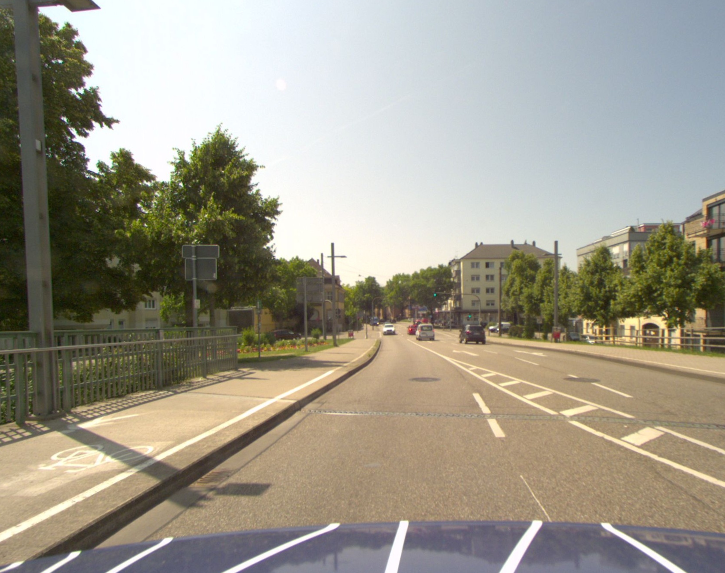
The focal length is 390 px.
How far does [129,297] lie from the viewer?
1915 centimetres

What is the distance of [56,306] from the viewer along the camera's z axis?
16659mm

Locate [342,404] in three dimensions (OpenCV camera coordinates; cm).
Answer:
(-37, 248, 811)

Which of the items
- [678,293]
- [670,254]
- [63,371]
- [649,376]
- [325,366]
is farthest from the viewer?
[670,254]

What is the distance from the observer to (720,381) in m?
8.66

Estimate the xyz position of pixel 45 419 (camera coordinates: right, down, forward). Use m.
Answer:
(-4.62, 1.99, 6.20)

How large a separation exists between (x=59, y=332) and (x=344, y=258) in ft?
125

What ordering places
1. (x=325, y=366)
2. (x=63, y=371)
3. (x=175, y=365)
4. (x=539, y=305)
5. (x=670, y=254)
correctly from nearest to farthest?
(x=63, y=371), (x=175, y=365), (x=325, y=366), (x=670, y=254), (x=539, y=305)

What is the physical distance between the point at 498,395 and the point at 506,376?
10.0ft

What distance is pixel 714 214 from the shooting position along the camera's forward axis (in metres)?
30.2

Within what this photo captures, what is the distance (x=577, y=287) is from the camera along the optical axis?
2885 cm

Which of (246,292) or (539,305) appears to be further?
(539,305)

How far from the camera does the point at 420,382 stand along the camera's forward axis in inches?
410

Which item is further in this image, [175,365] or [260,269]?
[260,269]

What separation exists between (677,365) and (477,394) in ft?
28.5

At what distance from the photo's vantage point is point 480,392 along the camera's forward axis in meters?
8.46

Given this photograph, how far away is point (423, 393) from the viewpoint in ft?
28.4

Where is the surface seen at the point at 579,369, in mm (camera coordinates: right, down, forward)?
(7432, 2790, 12403)

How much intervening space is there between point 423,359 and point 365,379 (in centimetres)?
651

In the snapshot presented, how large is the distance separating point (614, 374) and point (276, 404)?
9845 mm

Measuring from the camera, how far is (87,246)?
49.3 feet

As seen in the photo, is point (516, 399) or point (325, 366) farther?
point (325, 366)

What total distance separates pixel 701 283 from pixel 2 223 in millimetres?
29347
